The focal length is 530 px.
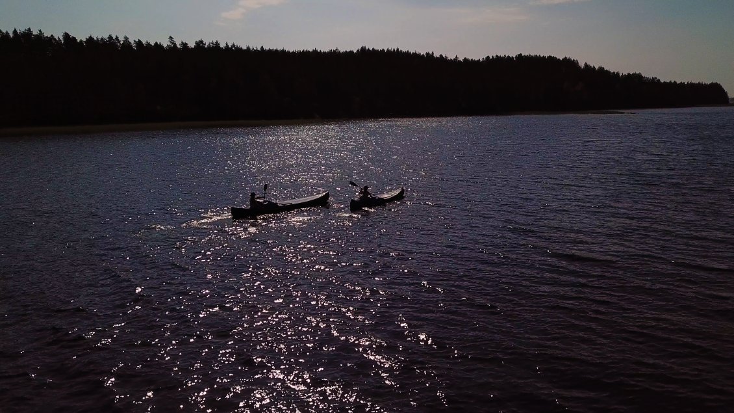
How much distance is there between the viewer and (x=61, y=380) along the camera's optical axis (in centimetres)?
1471

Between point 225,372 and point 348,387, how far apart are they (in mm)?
3621

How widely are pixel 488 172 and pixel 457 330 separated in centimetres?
3818

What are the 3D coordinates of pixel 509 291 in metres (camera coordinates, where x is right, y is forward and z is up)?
(5.59, 20.92, -3.33)

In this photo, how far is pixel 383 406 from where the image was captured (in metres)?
13.4

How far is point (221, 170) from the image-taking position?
62.1 metres

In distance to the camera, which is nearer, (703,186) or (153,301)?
(153,301)

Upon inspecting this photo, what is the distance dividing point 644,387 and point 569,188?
30303 mm

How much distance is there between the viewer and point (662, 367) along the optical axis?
14.9m

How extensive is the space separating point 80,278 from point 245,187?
1069 inches

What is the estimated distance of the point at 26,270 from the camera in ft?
80.7

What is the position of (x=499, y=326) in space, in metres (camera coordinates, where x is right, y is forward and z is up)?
(4.39, 17.72, -3.99)

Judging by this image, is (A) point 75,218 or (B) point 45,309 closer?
(B) point 45,309

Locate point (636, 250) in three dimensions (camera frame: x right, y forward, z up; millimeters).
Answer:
(12908, 25531, -2081)

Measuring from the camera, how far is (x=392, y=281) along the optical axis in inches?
883

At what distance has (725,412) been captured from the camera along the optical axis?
12.8 m

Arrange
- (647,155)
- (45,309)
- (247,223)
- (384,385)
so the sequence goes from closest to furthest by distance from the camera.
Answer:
(384,385)
(45,309)
(247,223)
(647,155)

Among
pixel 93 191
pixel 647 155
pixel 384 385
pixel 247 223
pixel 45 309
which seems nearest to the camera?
pixel 384 385

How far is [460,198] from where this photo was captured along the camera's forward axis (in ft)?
133

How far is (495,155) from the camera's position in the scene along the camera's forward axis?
69.8 metres

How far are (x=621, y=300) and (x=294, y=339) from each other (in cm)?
1202

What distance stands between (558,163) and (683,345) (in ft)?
148
